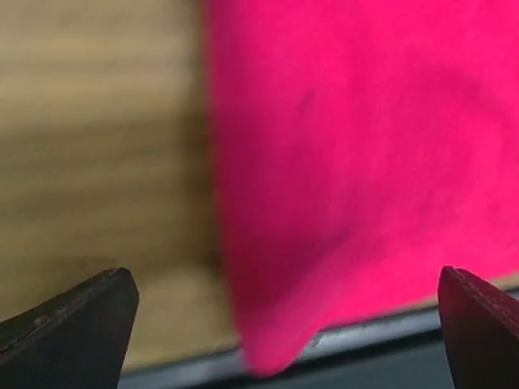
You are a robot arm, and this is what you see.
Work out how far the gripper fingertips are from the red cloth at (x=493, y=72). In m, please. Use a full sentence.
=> The distance from the fingertips to the red cloth is 0.083 meters.
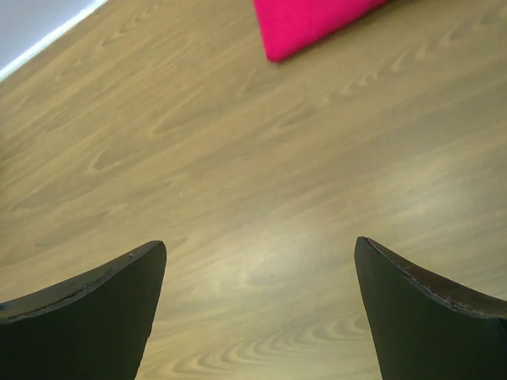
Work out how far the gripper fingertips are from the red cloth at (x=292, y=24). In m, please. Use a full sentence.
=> The distance from the fingertips to the red cloth is 0.275 meters.
